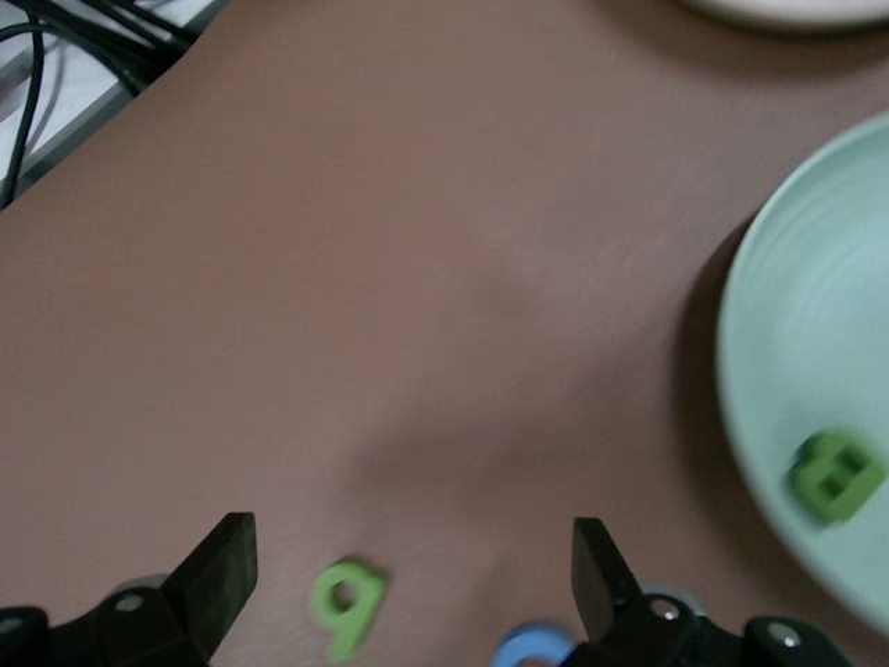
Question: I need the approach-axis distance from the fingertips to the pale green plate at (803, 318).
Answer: 5.8cm.

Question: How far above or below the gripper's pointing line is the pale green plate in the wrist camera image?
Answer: 6.6cm up.

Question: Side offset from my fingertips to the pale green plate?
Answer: 15.4cm right.

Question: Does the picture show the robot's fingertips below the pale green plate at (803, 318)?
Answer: Yes.

